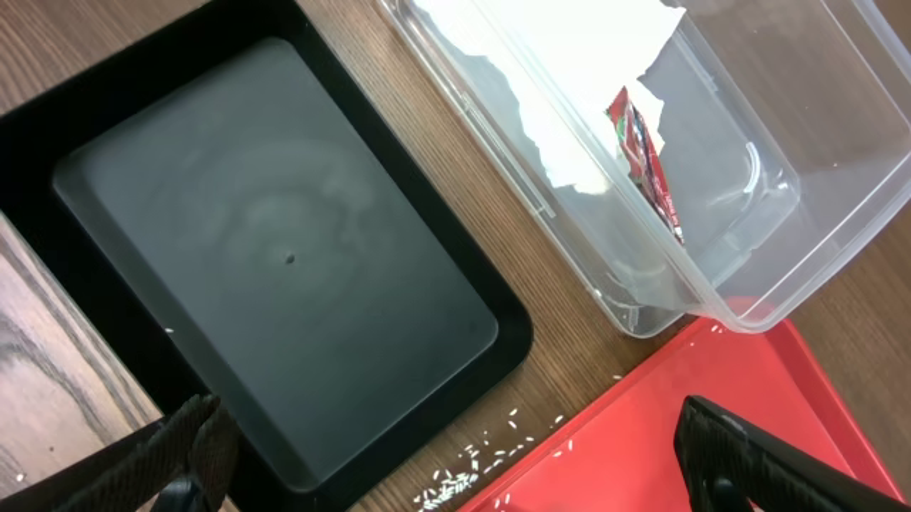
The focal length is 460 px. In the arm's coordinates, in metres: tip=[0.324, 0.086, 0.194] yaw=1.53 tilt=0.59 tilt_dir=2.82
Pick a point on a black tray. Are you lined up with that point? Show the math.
Black tray: pixel (359, 329)
Spot straight below the gripper: (396, 343)
Offset right in the picture ≈ -0.023 m
Offset up in the picture ≈ 0.009 m
Picture right, in the arm's axes = (cos(yaw), sin(yaw)) = (cos(1.53), sin(1.53)) = (0.041, 0.999)
Picture up, in the arm's axes = (-sin(yaw), cos(yaw)) = (-0.999, 0.041)
Move = offset right × picture right + offset up × picture up = -0.023 × (0.041, 0.999) + 0.009 × (-0.999, 0.041) = (-0.010, -0.023) m
Goal = tip + move = (0.324, 0.086) + (-0.010, -0.023) = (0.314, 0.063) m
Distance to move = √((-0.010)² + (-0.023)²) = 0.025 m
Lined up (within 0.02 m)? 0.025 ≥ 0.02, so no
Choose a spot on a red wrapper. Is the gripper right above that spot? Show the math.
Red wrapper: pixel (646, 171)
Spot straight below the gripper: (396, 343)
Offset right in the picture ≈ 0.140 m
Offset up in the picture ≈ 0.105 m
Picture right, in the arm's axes = (cos(yaw), sin(yaw)) = (cos(1.53), sin(1.53)) = (0.041, 0.999)
Picture up, in the arm's axes = (-sin(yaw), cos(yaw)) = (-0.999, 0.041)
Move = offset right × picture right + offset up × picture up = 0.140 × (0.041, 0.999) + 0.105 × (-0.999, 0.041) = (-0.099, 0.144) m
Goal = tip + move = (0.324, 0.086) + (-0.099, 0.144) = (0.225, 0.230) m
Distance to move = √((-0.099)² + 0.144²) = 0.175 m
Lined up (within 0.02 m)? 0.175 ≥ 0.02, so no
